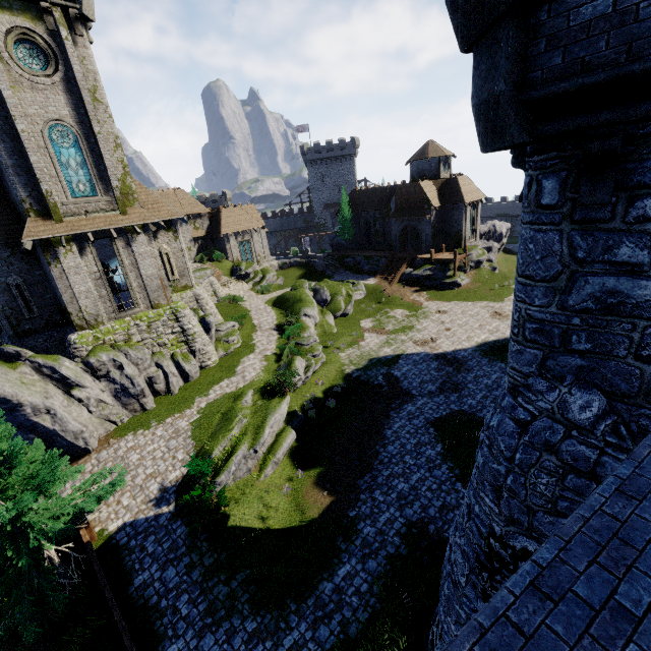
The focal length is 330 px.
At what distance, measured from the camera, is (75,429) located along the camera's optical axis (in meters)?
17.3

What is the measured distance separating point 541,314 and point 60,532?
14.4 m

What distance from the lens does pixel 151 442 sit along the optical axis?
17938 mm

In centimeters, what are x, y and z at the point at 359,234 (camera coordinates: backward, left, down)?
(-5441, -570, -1522)

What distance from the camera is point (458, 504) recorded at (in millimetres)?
14711

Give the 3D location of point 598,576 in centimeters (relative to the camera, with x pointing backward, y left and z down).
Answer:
(-267, -224, 205)

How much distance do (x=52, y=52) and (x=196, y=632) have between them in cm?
2749

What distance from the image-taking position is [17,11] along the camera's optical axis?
15.9 meters

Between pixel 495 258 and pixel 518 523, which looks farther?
pixel 495 258

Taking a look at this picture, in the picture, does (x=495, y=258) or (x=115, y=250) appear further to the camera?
(x=495, y=258)

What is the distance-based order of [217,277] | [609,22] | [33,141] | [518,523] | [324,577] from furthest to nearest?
[217,277]
[33,141]
[324,577]
[518,523]
[609,22]

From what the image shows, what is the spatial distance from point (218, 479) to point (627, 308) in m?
15.6

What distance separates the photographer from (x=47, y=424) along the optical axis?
54.7 ft

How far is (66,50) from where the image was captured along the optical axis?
55.8 feet

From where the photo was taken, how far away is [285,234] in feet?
229

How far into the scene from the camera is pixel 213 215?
4625 centimetres

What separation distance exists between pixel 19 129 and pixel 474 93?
22.0 m

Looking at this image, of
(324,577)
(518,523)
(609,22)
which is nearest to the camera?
(609,22)

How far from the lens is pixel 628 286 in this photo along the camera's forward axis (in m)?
4.24

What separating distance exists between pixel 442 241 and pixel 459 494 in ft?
122

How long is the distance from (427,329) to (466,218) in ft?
66.6

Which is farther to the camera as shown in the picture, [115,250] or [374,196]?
[374,196]

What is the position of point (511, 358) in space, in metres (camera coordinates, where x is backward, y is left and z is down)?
(-5.73, -3.27, 0.58)
